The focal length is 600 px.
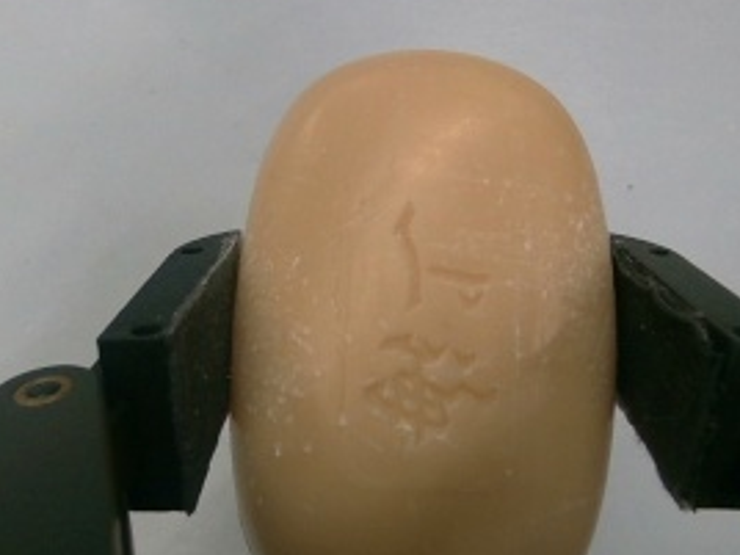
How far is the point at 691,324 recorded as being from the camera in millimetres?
77

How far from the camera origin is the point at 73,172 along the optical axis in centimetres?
17.6

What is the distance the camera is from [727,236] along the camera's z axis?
0.172m

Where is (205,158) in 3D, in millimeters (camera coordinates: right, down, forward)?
(-48, -35, 177)

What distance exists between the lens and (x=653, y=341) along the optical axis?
0.087m

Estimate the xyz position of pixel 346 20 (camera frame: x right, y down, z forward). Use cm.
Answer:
(-0.7, -8.2, 19.1)

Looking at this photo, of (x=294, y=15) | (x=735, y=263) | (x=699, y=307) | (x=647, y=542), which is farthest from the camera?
(x=294, y=15)

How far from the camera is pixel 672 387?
8.2 cm

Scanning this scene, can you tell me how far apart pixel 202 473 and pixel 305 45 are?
14.5cm

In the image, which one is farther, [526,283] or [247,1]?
[247,1]

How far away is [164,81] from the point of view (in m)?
0.184

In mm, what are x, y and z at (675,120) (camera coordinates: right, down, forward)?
(94, -48, 183)

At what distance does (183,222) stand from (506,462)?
0.123 m

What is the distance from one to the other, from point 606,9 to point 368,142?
144mm

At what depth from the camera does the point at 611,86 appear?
18.6 cm

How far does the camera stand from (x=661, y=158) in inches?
7.04

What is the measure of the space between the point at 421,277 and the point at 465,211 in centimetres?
1.2

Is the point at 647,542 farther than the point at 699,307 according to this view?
Yes

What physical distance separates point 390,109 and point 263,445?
2.14 inches

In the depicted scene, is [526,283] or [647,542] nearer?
[526,283]

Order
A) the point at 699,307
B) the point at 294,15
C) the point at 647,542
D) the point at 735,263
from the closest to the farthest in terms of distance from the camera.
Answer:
the point at 699,307 → the point at 647,542 → the point at 735,263 → the point at 294,15

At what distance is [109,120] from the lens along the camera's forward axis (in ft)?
0.592

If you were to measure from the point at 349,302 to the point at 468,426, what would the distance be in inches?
0.92
